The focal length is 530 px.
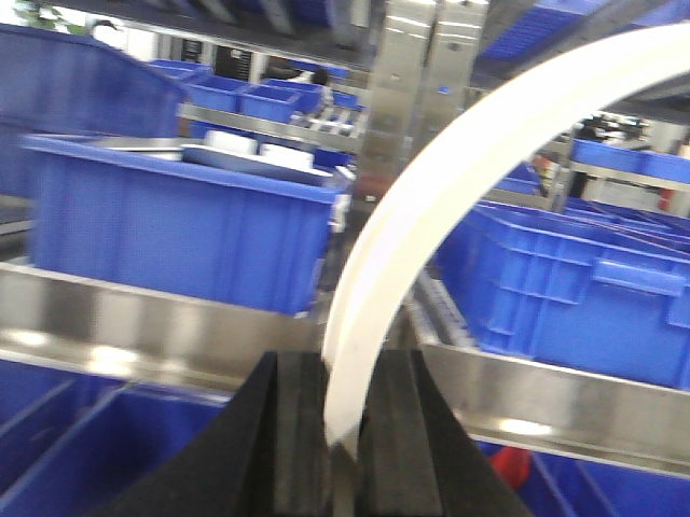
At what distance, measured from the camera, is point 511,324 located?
2.083ft

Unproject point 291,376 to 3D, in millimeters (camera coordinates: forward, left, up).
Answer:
(101, 8, -27)

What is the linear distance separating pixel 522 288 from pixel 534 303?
22mm

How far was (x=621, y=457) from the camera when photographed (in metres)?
0.59

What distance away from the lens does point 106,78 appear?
35.89 inches

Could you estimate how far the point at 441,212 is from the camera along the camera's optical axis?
0.09m

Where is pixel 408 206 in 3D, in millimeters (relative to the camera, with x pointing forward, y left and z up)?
(93, -13, 5)

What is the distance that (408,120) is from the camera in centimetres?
67.4

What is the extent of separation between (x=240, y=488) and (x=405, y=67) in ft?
2.14

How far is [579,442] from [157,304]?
0.49m

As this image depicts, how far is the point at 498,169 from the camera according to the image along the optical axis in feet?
0.28

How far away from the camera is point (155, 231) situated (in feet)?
1.98

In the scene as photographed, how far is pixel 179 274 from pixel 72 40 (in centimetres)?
49.2

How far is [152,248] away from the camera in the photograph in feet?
2.00

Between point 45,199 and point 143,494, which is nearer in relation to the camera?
point 143,494

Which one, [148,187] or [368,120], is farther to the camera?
[368,120]

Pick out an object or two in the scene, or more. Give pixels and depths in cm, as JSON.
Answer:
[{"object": "white PVC pipe", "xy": [431, 183], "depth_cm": 9.1}]

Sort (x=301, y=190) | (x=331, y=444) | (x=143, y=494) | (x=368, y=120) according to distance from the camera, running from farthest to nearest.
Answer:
(x=368, y=120) → (x=301, y=190) → (x=331, y=444) → (x=143, y=494)
